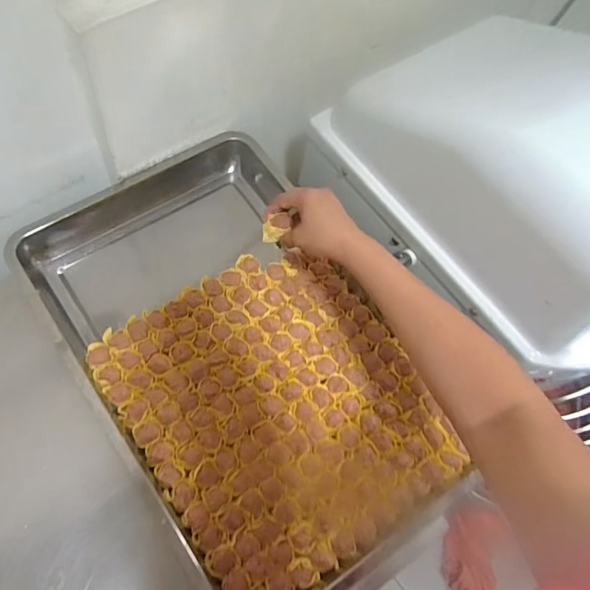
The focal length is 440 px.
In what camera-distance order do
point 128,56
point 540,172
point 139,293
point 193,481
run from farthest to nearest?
point 139,293 > point 540,172 > point 128,56 > point 193,481

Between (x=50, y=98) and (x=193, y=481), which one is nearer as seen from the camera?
(x=193, y=481)

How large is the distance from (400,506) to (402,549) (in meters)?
0.048

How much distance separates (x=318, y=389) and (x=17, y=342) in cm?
38.8

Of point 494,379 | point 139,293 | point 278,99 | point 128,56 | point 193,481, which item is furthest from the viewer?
point 139,293

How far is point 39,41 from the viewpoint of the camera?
0.480m

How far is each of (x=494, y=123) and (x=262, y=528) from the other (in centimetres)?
58.2

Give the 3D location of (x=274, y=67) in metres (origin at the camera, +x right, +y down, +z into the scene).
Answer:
(-0.035, -0.315, 0.689)

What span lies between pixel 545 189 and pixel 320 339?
0.999 feet

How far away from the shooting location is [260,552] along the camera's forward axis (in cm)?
44.4

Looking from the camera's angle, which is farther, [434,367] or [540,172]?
[540,172]

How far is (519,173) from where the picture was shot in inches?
23.55

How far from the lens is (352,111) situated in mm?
754

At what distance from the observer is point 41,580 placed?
41.7cm

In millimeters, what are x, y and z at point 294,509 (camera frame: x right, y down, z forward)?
(0, 249, 475)

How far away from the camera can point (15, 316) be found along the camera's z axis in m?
0.527

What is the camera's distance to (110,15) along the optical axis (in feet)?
1.565

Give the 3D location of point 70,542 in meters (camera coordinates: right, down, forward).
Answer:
(-0.258, 0.284, 0.438)

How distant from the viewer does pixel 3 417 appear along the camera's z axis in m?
0.489

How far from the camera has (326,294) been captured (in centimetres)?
61.1

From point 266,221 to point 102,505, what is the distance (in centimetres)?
38.5

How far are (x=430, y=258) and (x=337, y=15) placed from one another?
0.375 meters

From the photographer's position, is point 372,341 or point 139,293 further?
point 139,293
